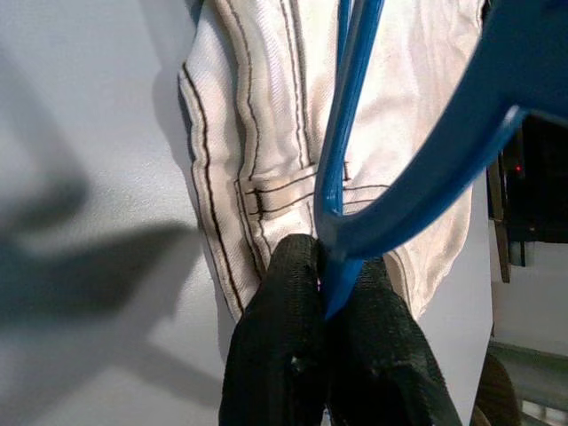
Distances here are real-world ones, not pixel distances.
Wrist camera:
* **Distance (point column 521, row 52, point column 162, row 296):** 10.4 cm
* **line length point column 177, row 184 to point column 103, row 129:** 2.5 cm
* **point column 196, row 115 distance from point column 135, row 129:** 1.9 cm
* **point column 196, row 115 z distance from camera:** 10.9 cm
